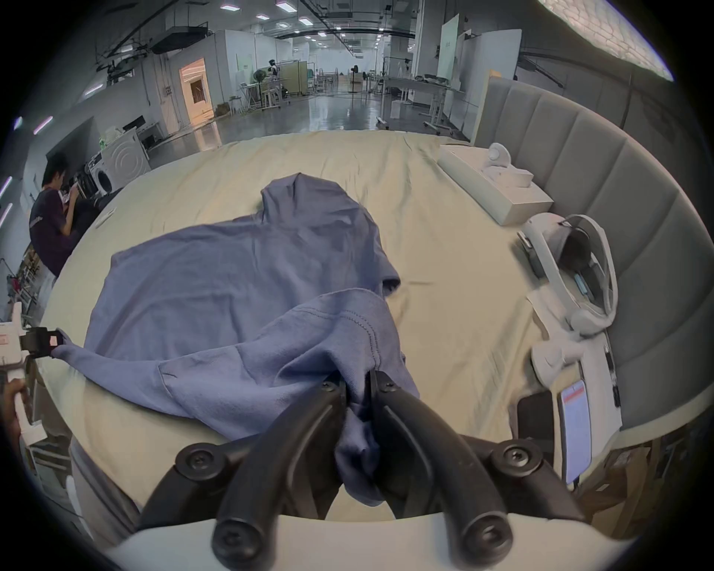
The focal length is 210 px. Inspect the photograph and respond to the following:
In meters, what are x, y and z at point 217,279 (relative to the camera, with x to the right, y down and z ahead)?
(-0.217, -0.010, 0.285)

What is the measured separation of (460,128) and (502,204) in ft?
11.522

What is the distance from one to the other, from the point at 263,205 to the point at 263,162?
25.5cm

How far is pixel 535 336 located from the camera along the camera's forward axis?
9.34 inches

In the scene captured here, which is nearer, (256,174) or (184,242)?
(184,242)

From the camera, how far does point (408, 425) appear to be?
2.45 inches

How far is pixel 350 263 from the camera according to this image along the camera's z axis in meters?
0.307

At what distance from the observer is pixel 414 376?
0.720ft

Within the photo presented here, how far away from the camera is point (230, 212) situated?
380 millimetres

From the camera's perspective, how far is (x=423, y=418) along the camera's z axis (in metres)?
0.064

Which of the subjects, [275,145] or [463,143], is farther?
[463,143]

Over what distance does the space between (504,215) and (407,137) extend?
54.5cm

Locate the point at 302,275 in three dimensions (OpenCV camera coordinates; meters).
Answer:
(-0.078, -0.015, 0.294)

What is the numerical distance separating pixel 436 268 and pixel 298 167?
0.441 meters

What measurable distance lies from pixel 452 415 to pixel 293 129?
345.6cm

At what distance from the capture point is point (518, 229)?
379 millimetres

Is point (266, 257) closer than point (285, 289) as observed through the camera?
No

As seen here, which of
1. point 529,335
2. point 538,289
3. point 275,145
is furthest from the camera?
point 275,145

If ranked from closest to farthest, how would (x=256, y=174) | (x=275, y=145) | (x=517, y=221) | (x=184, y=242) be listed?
(x=184, y=242) → (x=517, y=221) → (x=256, y=174) → (x=275, y=145)

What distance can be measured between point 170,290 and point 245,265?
0.486 feet

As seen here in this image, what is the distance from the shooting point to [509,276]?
11.96 inches

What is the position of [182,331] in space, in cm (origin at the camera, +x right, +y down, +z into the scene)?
(-24.9, 6.5, 23.2)

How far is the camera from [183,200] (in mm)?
425
